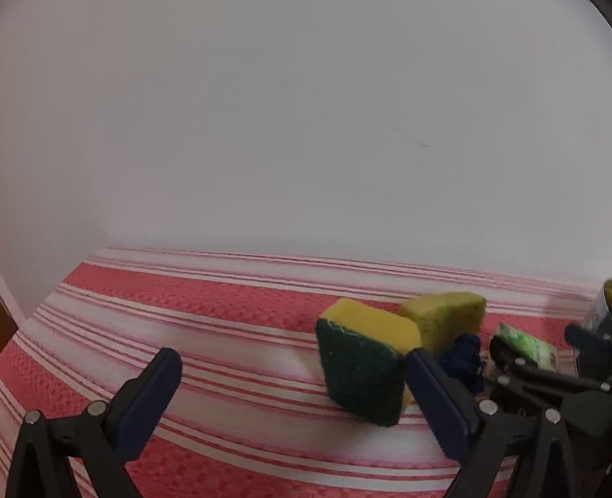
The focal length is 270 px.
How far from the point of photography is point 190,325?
0.709ft

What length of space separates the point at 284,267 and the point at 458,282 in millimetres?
199

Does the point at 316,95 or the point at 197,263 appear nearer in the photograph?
the point at 316,95

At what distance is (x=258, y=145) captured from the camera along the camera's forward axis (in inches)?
10.86

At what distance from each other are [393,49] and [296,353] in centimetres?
29.3

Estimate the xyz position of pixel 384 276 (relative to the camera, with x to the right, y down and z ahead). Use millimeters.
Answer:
(86, 29, 287)

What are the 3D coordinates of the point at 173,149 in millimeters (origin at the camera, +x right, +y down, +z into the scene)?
(-159, -124, 287)

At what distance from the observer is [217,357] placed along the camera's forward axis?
190mm

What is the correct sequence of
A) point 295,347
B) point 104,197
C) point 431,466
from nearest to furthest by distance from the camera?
1. point 431,466
2. point 295,347
3. point 104,197

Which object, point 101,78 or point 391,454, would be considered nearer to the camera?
point 391,454

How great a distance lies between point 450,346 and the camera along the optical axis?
154 millimetres

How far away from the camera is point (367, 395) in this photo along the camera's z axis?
13.4 cm

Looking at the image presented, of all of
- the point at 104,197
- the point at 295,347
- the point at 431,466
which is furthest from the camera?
the point at 104,197

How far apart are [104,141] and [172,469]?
15.71 inches

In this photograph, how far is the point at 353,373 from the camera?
0.441ft

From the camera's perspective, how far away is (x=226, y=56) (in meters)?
0.23

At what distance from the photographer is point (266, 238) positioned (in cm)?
33.1

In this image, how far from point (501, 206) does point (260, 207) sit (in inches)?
11.60

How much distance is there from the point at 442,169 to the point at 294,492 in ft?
1.02

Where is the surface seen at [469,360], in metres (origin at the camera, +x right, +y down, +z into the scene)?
(0.103, 0.066, 0.135)

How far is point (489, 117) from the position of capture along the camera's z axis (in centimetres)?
21.8

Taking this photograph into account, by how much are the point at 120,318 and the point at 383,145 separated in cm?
32.0
